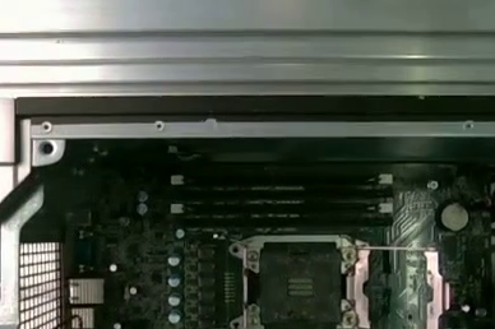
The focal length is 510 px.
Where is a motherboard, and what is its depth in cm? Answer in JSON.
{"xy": [208, 253], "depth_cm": 37.0}
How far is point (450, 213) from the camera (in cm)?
37.0
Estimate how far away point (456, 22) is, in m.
0.399
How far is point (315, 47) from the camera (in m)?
0.400
